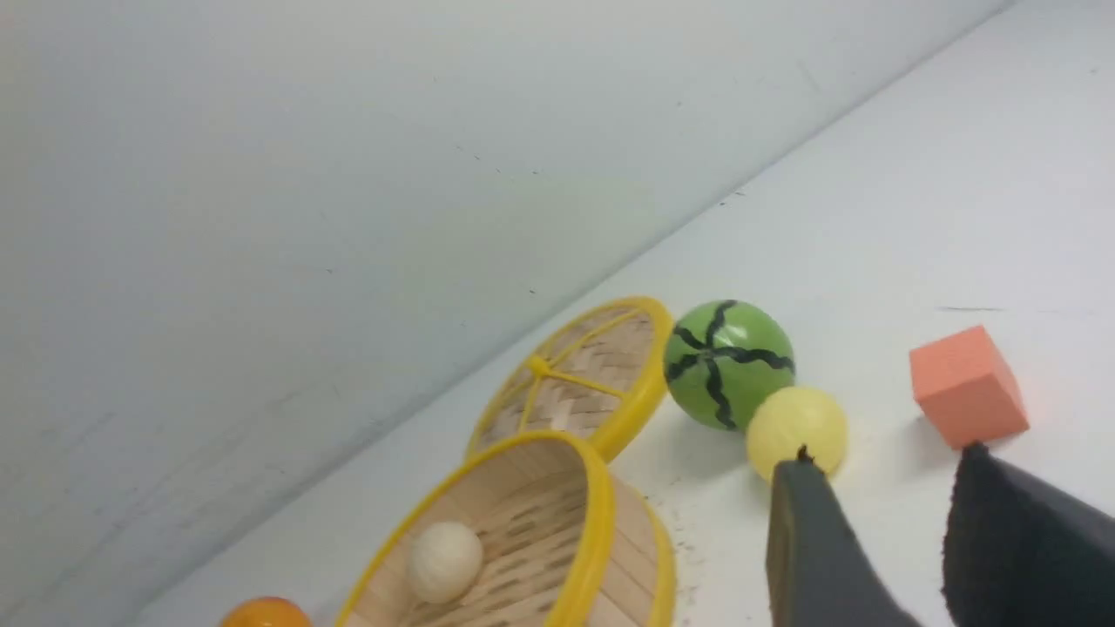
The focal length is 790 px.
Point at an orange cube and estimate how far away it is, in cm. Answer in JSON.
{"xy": [965, 386], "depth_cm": 33.2}
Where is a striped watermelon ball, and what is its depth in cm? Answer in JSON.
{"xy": [729, 351], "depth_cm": 42.2}
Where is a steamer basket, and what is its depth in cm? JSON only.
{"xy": [610, 554], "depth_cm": 38.7}
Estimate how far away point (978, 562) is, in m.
0.10
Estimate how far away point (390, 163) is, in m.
0.77
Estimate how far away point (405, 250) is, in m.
0.81
